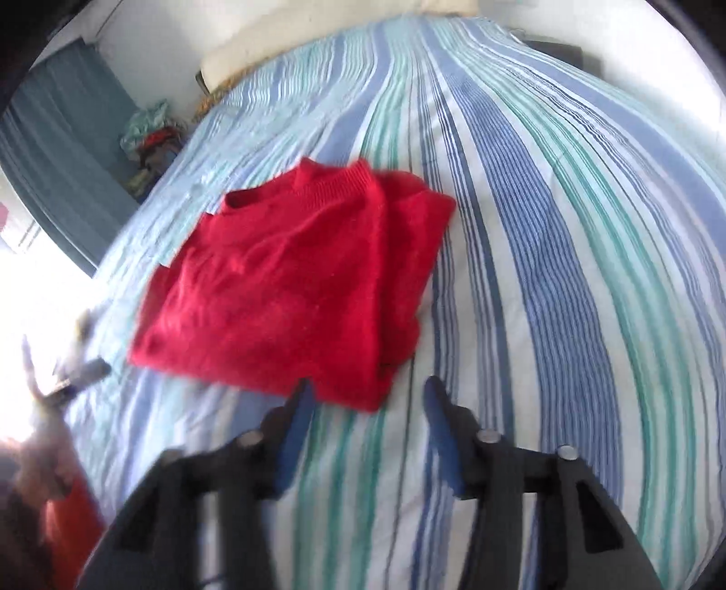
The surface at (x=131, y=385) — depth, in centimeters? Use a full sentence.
The surface at (x=131, y=385) has a depth from the camera of 24.9 centimeters.

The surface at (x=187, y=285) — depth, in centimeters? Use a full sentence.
The surface at (x=187, y=285) has a depth from the camera of 28.2 centimeters.

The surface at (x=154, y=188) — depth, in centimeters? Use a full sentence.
The surface at (x=154, y=188) has a depth from the camera of 103.7 centimeters.

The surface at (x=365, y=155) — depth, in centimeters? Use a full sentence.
The surface at (x=365, y=155) has a depth from the camera of 28.9 centimeters.

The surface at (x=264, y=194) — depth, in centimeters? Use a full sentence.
The surface at (x=264, y=194) has a depth from the camera of 31.1 centimeters.

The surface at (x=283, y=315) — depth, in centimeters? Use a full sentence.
The surface at (x=283, y=315) has a depth from the camera of 19.8 centimeters.

